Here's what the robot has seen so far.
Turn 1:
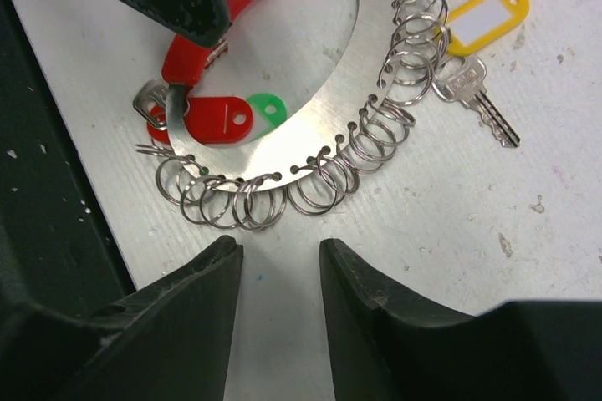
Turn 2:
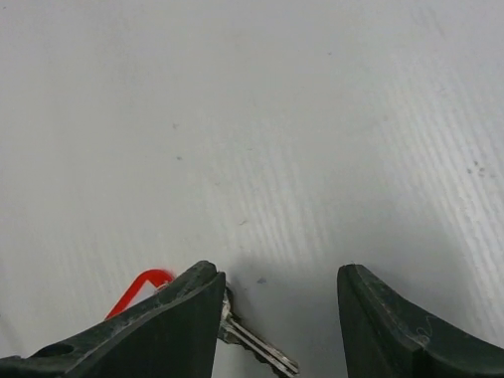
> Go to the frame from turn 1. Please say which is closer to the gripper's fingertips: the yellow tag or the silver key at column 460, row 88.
The silver key
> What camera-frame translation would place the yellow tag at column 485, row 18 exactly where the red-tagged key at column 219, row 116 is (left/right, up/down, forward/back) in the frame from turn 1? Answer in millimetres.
124 mm to the left, 48 mm down, 7 mm back
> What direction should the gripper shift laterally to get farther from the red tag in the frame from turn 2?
Right
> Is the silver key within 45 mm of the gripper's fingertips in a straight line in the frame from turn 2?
Yes
